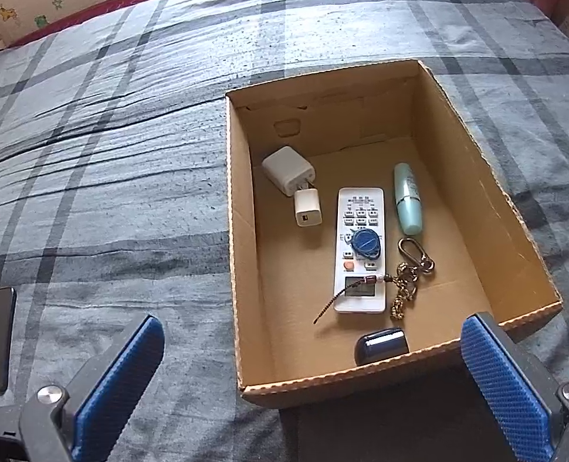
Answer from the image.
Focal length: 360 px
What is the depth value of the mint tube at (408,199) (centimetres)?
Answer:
35.8 cm
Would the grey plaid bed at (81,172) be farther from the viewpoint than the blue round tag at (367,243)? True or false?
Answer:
true
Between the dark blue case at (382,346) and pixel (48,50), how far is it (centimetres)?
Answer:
115.8 cm
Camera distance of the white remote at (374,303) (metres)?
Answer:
0.319 m
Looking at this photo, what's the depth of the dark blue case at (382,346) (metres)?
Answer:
0.276 m
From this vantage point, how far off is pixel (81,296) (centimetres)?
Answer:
38.7 cm
